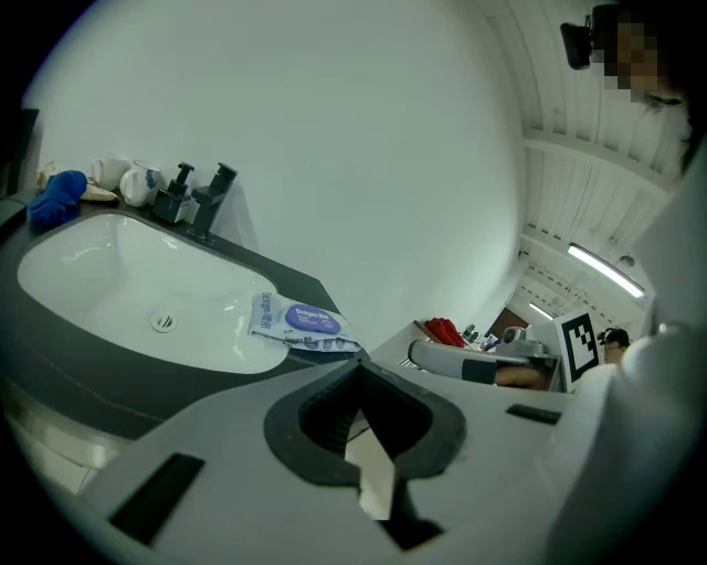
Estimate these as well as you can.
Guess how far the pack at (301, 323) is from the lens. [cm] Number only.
27.0

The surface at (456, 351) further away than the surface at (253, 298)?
No

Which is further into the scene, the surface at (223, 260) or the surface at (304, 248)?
surface at (304, 248)

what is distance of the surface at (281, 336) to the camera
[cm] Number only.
23.4

